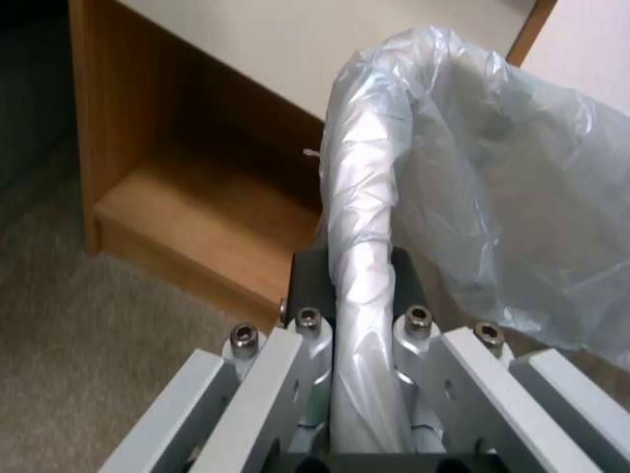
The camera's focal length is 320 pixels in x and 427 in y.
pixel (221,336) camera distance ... 19.2 in
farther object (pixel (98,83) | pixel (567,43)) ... pixel (567,43)
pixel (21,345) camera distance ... 15.0 in
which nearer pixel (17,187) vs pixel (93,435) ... pixel (93,435)
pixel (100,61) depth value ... 14.1 in
